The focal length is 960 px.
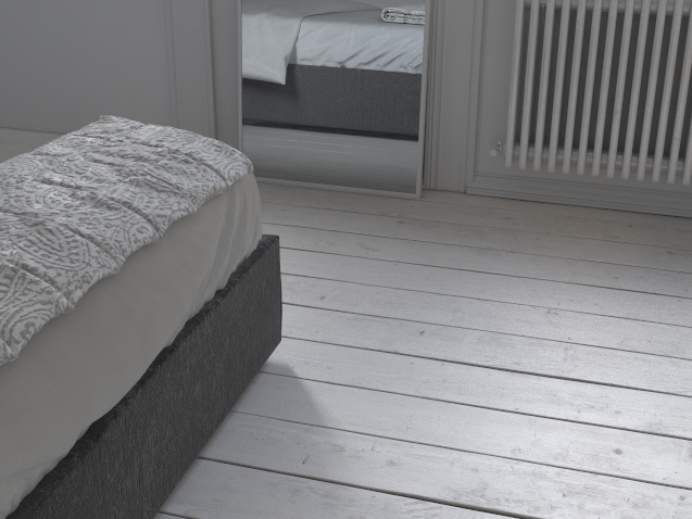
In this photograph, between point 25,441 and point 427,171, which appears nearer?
point 25,441

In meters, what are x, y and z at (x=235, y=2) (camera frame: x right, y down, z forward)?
(-0.39, -0.90, 3.37)

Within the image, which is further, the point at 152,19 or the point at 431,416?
the point at 152,19

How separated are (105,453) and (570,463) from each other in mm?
945

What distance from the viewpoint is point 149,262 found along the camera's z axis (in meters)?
1.64

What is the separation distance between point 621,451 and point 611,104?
1.49 m

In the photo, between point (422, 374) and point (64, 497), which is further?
point (422, 374)

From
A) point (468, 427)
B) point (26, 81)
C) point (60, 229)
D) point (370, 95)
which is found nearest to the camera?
point (60, 229)

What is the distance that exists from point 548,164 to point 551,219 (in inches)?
7.2

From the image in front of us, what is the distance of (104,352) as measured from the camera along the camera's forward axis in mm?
1457

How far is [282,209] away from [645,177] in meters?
1.22

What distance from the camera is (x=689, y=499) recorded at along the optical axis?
186 cm

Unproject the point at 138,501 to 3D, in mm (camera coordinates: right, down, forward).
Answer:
(-356, 415, 1681)

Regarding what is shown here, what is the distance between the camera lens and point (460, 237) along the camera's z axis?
9.90ft

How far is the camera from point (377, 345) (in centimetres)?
240

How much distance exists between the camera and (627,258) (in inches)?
113

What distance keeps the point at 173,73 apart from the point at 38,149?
1.69 metres

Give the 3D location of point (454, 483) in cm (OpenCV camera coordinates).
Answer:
(21, 44, 190)

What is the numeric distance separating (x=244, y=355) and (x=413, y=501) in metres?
0.50

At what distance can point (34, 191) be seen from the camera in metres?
1.65

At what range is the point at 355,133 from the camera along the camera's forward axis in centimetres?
331

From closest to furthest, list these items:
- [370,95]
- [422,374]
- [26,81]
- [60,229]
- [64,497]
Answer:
[64,497]
[60,229]
[422,374]
[370,95]
[26,81]

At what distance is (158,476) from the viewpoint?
1749mm
